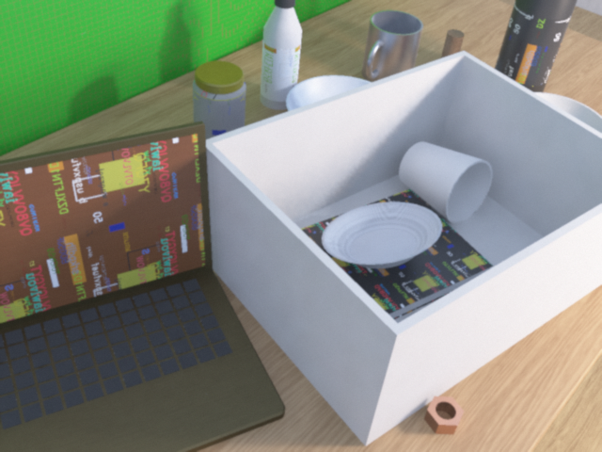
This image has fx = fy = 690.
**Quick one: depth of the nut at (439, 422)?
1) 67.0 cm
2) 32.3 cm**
1)

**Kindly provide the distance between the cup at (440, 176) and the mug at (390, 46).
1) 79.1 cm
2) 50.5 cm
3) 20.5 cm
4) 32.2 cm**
4)

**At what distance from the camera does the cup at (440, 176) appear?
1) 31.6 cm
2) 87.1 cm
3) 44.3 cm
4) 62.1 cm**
2)

